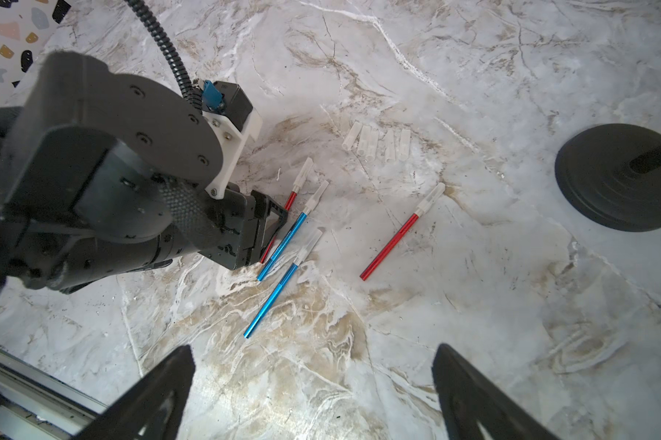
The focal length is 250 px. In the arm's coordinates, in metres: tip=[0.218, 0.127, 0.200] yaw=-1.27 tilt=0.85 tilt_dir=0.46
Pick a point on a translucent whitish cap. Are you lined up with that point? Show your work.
Translucent whitish cap: pixel (317, 233)
Where the gripper would land, going straight down: (346, 335)
Offset right in the image ≈ -0.030 m
Offset up in the image ≈ 0.108 m
Image right, in the arm's axes = (cos(yaw), sin(yaw)) = (cos(-1.27), sin(-1.27)) = (0.296, -0.955)
Image up, in the arm's axes = (-sin(yaw), cos(yaw)) = (0.955, 0.296)
Move = offset right × image right + offset up × image up = -0.030 × (0.296, -0.955) + 0.108 × (0.955, 0.296) = (0.094, 0.061) m
Target = tip + move = (0.218, 0.127) + (0.094, 0.061) = (0.312, 0.188) m
Length of the move = √(0.094² + 0.061²) = 0.112 m
Lined up (within 0.02 m)? 0.112 ≥ 0.02, so no
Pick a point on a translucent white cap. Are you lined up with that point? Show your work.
Translucent white cap: pixel (437, 191)
Where the gripper would land, going straight down: (346, 335)
Offset right in the image ≈ 0.113 m
Offset up in the image ≈ 0.146 m
Image right, in the arm's axes = (cos(yaw), sin(yaw)) = (cos(-1.27), sin(-1.27)) = (0.296, -0.955)
Image up, in the arm's axes = (-sin(yaw), cos(yaw)) = (0.955, 0.296)
Move = offset right × image right + offset up × image up = 0.113 × (0.296, -0.955) + 0.146 × (0.955, 0.296) = (0.173, -0.065) m
Target = tip + move = (0.218, 0.127) + (0.173, -0.065) = (0.391, 0.062) m
Length of the move = √(0.173² + (-0.065)²) = 0.185 m
Lined up (within 0.02 m)? 0.185 ≥ 0.02, so no
